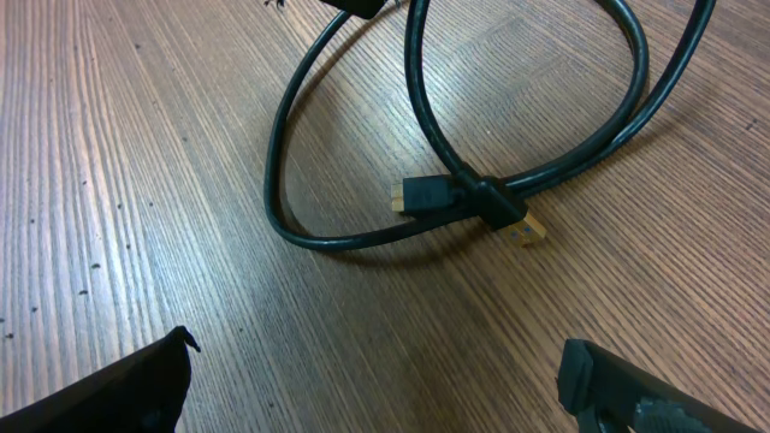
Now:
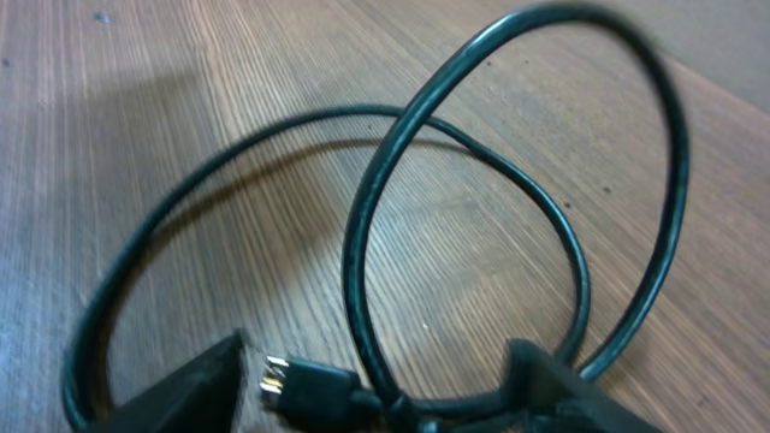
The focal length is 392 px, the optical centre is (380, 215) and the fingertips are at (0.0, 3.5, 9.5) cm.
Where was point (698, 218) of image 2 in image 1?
out of view
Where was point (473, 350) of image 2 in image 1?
[530, 138]
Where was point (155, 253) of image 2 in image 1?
[289, 140]
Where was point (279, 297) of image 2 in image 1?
[377, 142]
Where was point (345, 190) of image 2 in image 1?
[400, 46]
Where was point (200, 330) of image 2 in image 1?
[333, 177]
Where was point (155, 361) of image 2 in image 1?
[314, 201]
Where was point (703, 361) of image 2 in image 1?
[760, 89]
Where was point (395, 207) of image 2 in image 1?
[448, 48]
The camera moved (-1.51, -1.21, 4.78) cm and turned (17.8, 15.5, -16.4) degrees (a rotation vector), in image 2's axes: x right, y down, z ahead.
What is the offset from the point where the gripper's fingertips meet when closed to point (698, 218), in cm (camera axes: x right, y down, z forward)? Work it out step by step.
Match in image 1: out of view, so can't triangulate
Estimated depth ~ 20.0 cm
Right of the camera ~ 16.5 cm
Down from the camera ~ 0.1 cm
From the fingertips = (right, down, depth) - fingertips = (16.5, 0.1, 20.0) - (0.0, 3.5, 9.5) = (16.5, -3.4, 10.5) cm
Between the fingers? no
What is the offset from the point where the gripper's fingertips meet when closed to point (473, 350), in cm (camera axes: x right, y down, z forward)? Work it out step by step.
Match in image 1: (530, 138)
Lens distortion: small
With the camera's turn undone = (530, 138) rotated by (-17.8, -15.5, 16.4) degrees = (416, 289)
Disparity in y = 289 - 350 = -61 px
Pixels from centre = 289 - 215 = 74 px
Depth = (focal length * move down - pixels from centre * move ahead) / disparity = (392 * (-1.21) - 74 * 4.78) / (-61) = (-474.32 - 353.72) / (-61) = -828.04 / (-61) = 13.6 cm
Right of the camera = (x - centre x) * depth / focal length = (473 - 380) * 13.6 / 392 = 3.2 cm
Down from the camera = (y - centre y) * depth / focal length = (350 - 215) * 13.6 / 392 = 4.7 cm
From the fingertips = (right, down, depth) - fingertips = (3.2, 4.7, 13.6) - (0.0, 3.5, 9.5) = (3.2, 1.2, 4.1) cm
Between the fingers? no
